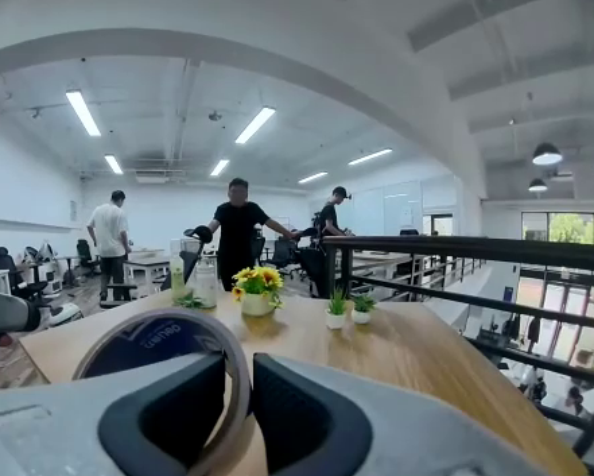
> What distance is the point at x=231, y=82 from the camera at?
2.67 meters
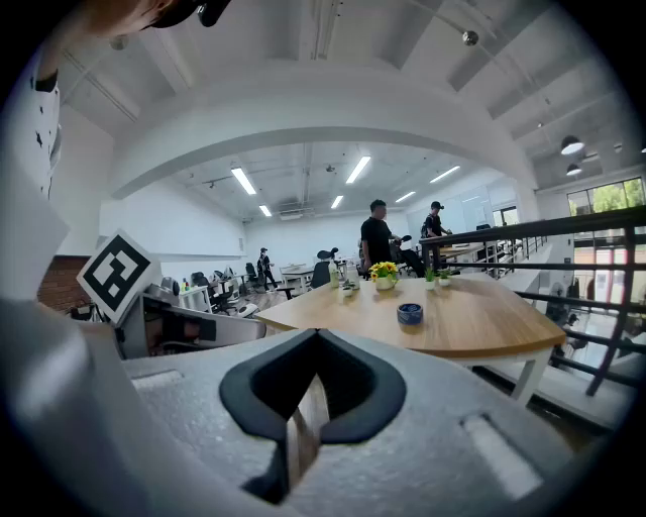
> What distance is the point at x=321, y=185 from the camera at?
4.74 meters
